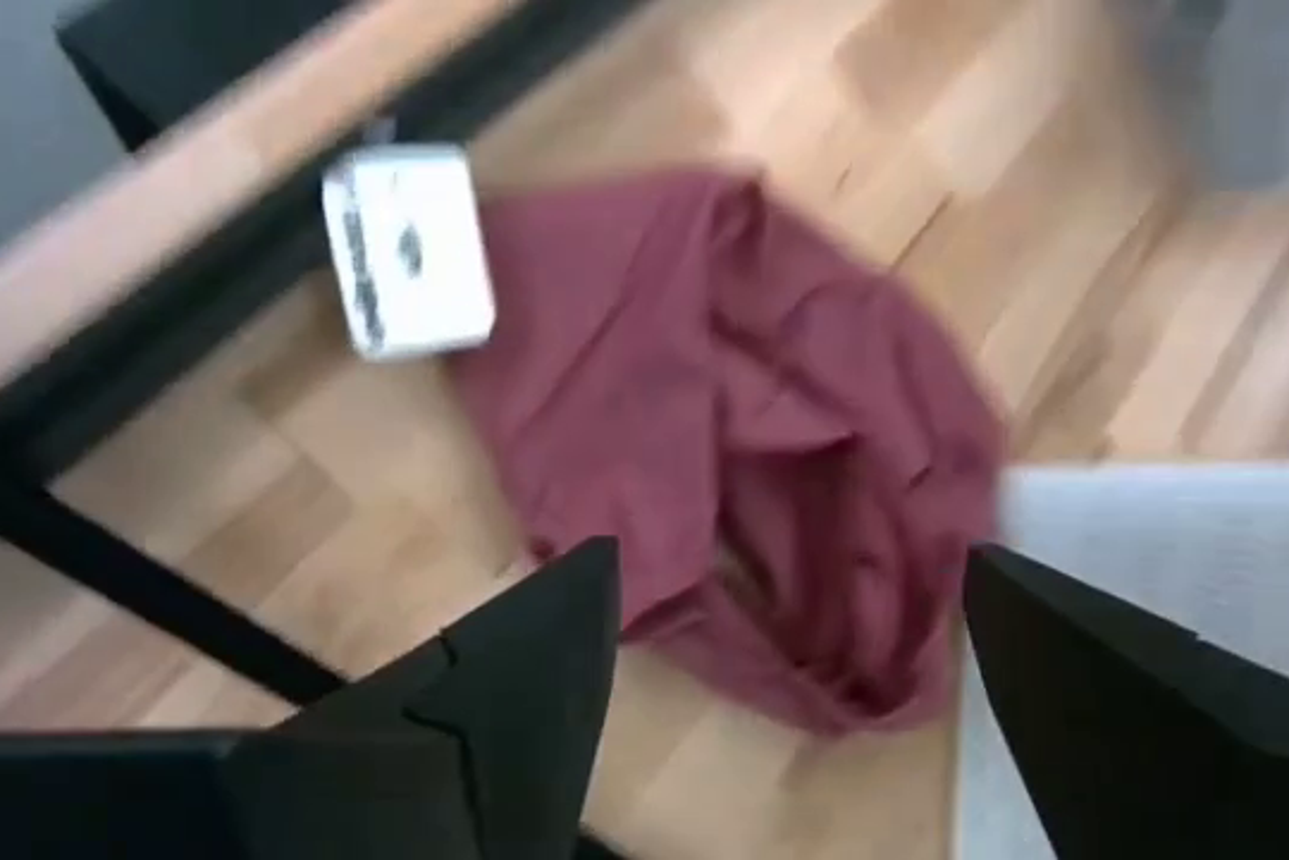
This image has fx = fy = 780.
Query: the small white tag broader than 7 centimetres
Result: No
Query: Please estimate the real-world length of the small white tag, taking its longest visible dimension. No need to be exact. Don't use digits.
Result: Five centimetres
